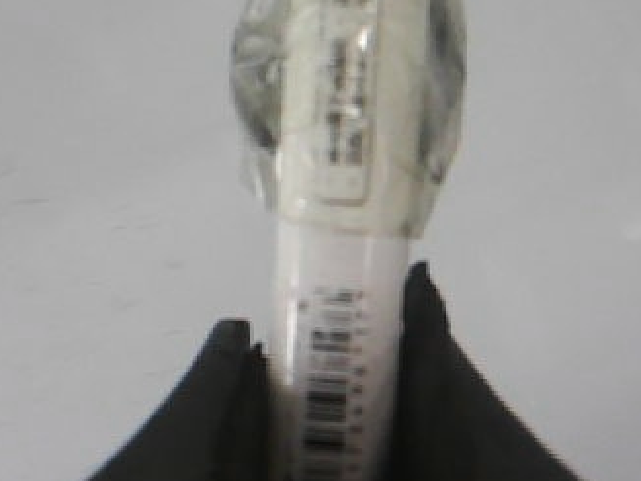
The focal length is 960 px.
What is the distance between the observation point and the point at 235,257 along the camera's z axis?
34.5cm

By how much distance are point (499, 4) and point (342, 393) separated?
0.235 m

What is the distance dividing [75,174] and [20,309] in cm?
5.8

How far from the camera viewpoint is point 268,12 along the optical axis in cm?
9.9

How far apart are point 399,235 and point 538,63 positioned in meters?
0.240

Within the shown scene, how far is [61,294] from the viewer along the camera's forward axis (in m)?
0.345

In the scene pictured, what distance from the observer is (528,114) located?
1.084ft

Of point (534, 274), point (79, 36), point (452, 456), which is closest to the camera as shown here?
point (452, 456)

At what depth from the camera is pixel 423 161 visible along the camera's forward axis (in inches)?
3.85

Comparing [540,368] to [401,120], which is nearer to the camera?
[401,120]

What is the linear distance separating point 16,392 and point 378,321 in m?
0.295

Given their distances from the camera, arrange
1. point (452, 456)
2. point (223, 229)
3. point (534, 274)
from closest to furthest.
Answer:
1. point (452, 456)
2. point (223, 229)
3. point (534, 274)

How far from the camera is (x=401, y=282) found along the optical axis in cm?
10.1

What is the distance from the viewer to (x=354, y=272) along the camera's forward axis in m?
0.097

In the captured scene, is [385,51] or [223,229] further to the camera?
[223,229]

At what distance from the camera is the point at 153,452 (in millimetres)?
84

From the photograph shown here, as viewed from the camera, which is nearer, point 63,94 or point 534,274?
point 63,94

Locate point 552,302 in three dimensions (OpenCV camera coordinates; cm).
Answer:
(8.9, 2.4, 37.2)

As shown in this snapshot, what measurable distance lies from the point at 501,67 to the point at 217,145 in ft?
0.326

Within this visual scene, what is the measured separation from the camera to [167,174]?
0.325 metres

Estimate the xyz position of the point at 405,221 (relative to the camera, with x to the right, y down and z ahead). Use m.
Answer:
(0.009, -0.002, 0.098)

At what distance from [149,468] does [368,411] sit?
2.7 centimetres

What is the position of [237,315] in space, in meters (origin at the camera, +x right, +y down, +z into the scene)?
(-0.031, 0.028, 0.358)
